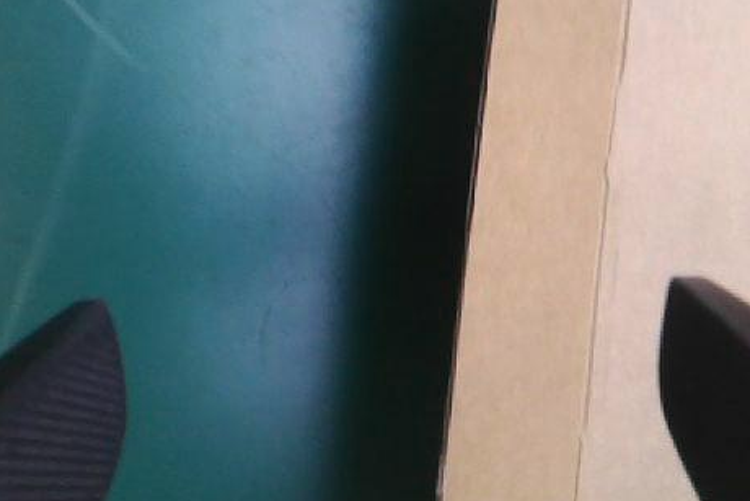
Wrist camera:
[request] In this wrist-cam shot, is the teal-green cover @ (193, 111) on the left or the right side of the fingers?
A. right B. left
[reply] B
